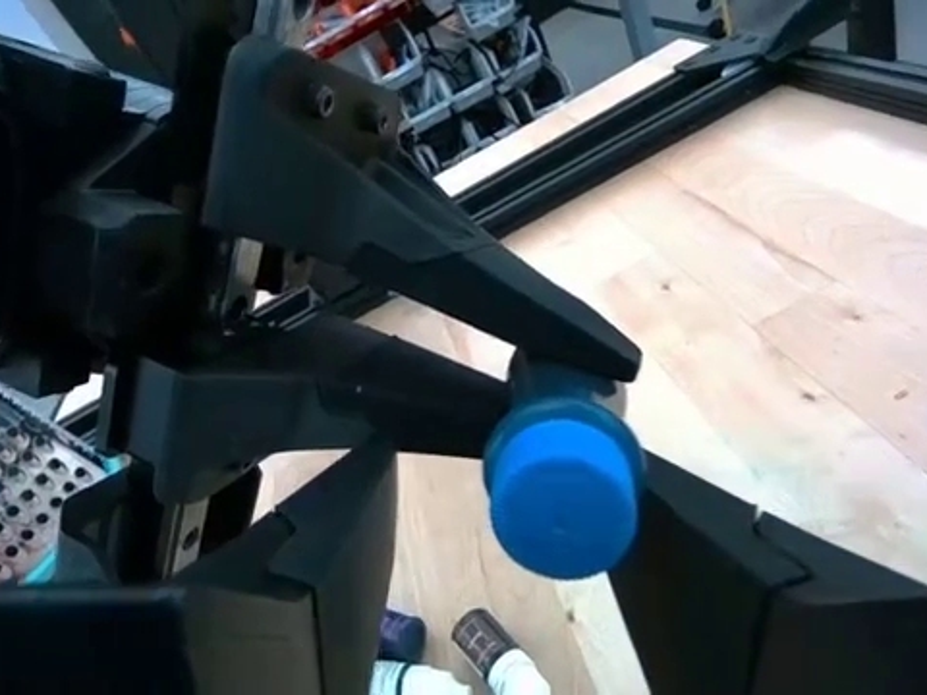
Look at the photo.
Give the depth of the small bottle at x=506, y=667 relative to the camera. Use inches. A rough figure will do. 9 inches
